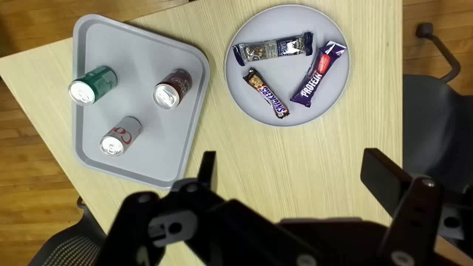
The true width of the green can located at (x=102, y=81) is 2.3 inches.
In the real world, the longest dimension of the silver Coke can located at (x=126, y=133) is about 4.2 inches.
Between the green can located at (x=102, y=81) and the grey tray, the one lying at greater depth is the grey tray.
The distance from the silver Coke can located at (x=126, y=133) to the purple Protein bar located at (x=314, y=77) is 16.9 inches.
The Nut Bar appears at a camera distance of 21.7 inches.
